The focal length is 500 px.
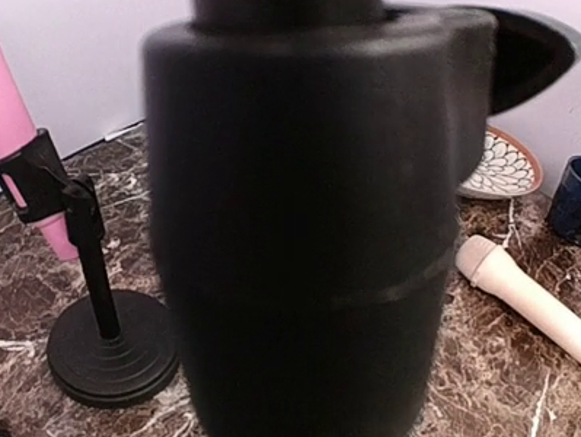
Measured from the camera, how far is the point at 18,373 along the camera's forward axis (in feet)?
1.137

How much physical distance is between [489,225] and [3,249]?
1.787ft

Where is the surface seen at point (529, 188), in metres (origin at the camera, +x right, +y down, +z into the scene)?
(0.307, -0.040, 0.593)

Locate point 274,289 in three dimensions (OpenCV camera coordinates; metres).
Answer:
(-0.001, 0.005, 0.035)

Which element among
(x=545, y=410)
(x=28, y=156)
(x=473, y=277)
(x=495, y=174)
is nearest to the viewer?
(x=28, y=156)

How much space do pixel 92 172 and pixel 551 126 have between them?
0.638m

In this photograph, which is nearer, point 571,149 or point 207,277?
point 207,277

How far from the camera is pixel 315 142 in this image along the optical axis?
31 millimetres

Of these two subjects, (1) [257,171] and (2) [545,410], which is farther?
(2) [545,410]

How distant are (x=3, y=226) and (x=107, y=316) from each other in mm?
229

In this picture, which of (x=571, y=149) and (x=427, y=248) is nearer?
(x=427, y=248)

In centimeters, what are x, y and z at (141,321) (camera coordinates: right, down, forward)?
(-12.0, 8.2, 38.6)

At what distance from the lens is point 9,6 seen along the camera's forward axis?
0.456 m

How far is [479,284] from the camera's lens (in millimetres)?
459

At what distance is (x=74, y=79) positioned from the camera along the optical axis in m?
0.578

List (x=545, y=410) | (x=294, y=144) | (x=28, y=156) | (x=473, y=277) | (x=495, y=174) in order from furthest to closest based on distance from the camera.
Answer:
(x=495, y=174)
(x=473, y=277)
(x=545, y=410)
(x=28, y=156)
(x=294, y=144)

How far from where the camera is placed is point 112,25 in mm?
589

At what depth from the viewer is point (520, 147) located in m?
0.670

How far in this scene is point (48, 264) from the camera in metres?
0.445

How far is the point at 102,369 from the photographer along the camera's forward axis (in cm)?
34.3

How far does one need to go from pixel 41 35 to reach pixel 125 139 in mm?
182

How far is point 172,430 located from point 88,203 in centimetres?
17.5

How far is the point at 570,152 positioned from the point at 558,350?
370 millimetres
